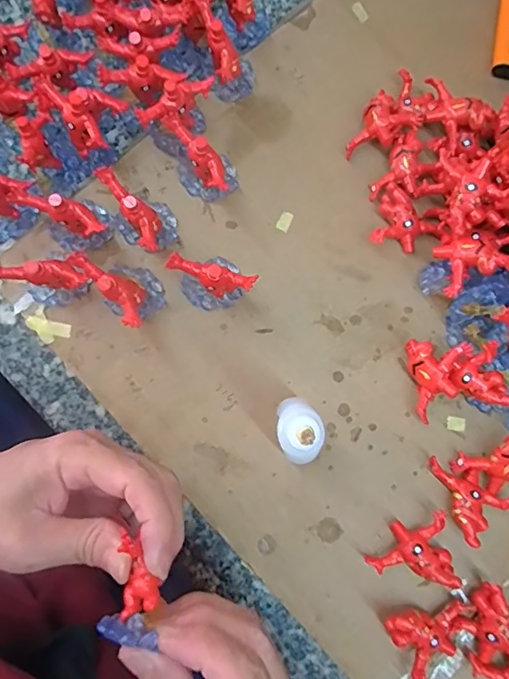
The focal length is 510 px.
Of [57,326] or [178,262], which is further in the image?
[57,326]

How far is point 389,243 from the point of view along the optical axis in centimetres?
32.1

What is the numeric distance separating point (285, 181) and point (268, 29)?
113mm

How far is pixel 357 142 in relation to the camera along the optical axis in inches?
12.79

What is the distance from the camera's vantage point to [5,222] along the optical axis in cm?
31.9

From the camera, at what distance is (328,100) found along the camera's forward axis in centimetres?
33.9

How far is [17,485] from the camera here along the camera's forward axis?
232mm

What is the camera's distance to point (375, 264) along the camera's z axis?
32.0 cm

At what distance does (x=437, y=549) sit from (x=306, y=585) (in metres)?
0.075

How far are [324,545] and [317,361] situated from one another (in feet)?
0.344

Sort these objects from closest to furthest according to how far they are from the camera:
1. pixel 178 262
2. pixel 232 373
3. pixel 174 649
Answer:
pixel 174 649, pixel 178 262, pixel 232 373

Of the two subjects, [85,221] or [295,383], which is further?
[295,383]

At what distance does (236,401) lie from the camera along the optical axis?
1.006 ft

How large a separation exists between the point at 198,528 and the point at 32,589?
0.144m

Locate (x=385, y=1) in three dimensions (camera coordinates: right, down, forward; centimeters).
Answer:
(9.2, -23.7, 35.1)

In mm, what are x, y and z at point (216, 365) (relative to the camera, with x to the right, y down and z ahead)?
(-23, 15, 309)

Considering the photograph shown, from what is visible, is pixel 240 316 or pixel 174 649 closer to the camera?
pixel 174 649

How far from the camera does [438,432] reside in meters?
0.305

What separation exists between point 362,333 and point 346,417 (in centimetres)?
5.2

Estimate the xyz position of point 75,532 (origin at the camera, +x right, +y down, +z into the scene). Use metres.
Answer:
(-0.080, 0.086, 0.232)

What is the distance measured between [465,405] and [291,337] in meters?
0.113

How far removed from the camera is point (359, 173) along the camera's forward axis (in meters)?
0.329

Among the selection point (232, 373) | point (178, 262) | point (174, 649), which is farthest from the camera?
point (232, 373)
